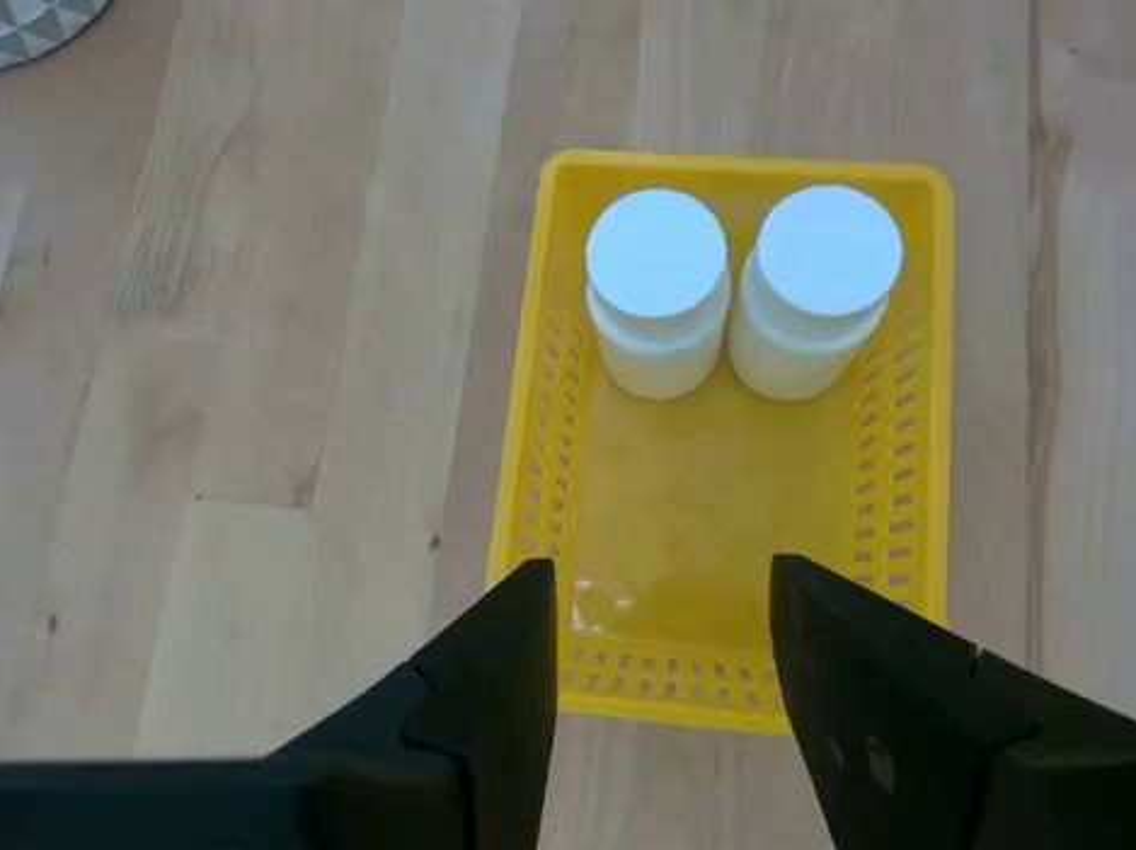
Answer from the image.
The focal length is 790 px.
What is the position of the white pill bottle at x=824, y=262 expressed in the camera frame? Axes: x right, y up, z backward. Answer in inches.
(2.3, 1.8, -7.6)
